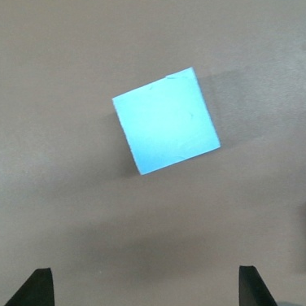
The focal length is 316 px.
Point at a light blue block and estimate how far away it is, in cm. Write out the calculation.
Position in the image: (165, 120)
Edge pixels: (125, 136), (206, 107)
Apparent size = sqrt((206 - 125)**2 + (136 - 107)**2) = 86 px
Real size ~ 6.1 cm
Distance from the camera = focal length * real size / apparent size = 316 * 6.1 / 86 = 22.4 cm
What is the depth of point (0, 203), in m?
0.306
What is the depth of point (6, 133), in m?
0.299
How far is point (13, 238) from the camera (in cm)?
30.8
